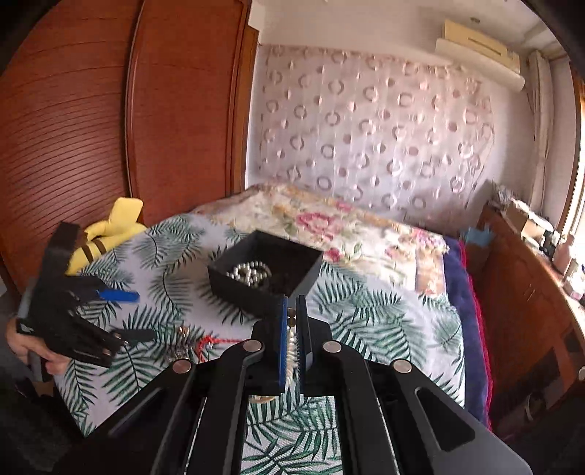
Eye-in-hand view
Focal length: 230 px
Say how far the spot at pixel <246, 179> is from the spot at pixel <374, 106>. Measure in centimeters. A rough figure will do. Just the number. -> 158
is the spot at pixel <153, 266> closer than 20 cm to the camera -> No.
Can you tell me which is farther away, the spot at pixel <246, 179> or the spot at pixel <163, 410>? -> spot at pixel <246, 179>
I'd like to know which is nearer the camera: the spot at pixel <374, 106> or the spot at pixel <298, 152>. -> spot at pixel <374, 106>
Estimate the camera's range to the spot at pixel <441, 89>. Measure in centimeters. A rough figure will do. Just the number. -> 123
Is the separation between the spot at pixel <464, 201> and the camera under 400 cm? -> Yes.
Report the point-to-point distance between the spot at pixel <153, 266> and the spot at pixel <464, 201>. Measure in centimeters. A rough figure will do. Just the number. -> 222
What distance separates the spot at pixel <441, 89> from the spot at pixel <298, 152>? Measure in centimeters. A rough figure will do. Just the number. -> 153
